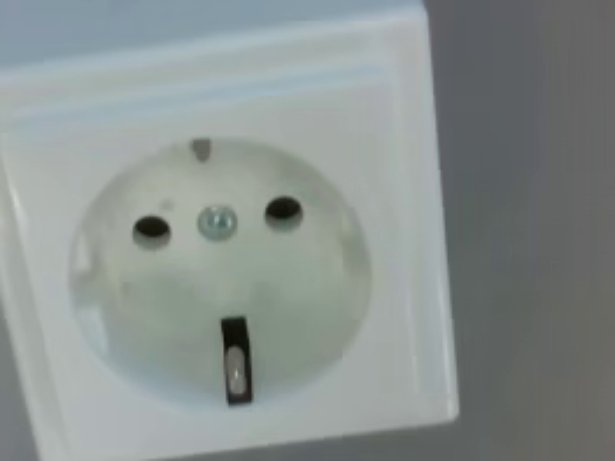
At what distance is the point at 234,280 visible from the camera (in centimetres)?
20.5

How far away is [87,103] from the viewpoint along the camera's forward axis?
0.176 meters

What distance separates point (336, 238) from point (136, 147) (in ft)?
0.108

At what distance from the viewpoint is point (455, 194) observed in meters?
0.240

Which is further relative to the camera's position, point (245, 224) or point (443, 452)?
point (443, 452)

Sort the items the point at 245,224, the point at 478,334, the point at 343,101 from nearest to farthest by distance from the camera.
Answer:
the point at 343,101 < the point at 245,224 < the point at 478,334

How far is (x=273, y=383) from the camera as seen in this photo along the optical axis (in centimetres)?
19.6

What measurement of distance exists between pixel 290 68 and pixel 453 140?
6.5 centimetres

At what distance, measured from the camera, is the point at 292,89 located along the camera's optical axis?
177 mm

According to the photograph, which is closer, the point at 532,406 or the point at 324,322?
the point at 324,322

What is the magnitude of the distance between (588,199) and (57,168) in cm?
10.2

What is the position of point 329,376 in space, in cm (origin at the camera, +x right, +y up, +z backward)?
(0.3, -2.0, -19.3)

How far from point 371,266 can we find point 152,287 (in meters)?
0.036

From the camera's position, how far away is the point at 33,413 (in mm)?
194

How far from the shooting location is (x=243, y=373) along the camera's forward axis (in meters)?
0.197

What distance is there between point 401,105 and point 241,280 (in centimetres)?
4.0

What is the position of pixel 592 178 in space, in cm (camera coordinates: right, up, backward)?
(4.7, 0.9, -24.1)

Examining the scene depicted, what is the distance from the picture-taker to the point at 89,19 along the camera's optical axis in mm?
190

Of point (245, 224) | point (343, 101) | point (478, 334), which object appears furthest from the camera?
point (478, 334)

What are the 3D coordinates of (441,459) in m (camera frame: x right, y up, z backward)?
(0.025, -0.043, -0.263)

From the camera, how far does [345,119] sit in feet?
0.587

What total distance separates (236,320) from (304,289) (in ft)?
0.039

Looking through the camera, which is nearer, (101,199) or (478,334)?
(101,199)
